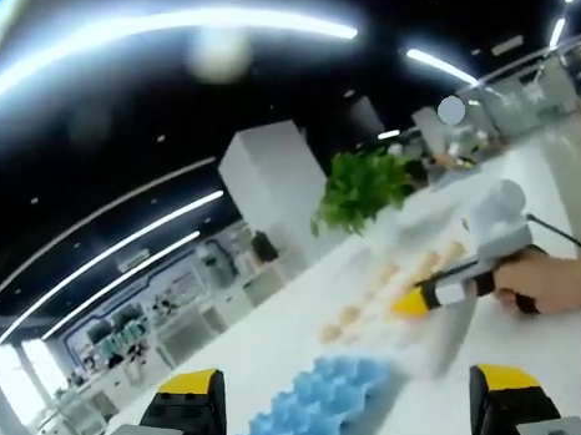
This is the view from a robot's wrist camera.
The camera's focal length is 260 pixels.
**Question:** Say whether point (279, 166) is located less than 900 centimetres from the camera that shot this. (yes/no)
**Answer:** yes

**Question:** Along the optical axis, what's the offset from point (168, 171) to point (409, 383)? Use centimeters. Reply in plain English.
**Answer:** Around -348.1 centimetres, I think.

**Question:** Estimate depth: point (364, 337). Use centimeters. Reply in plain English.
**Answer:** 34.5 centimetres, roughly.

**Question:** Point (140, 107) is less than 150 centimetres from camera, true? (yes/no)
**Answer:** no

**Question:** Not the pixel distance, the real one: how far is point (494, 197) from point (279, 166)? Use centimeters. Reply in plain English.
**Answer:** Around 361.6 centimetres.

